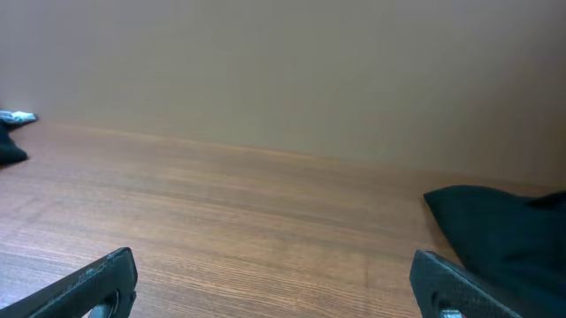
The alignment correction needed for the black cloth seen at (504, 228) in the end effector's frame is 26.9 centimeters to the right and 14.8 centimeters down.
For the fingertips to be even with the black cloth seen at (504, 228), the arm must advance 20.6 centimeters.
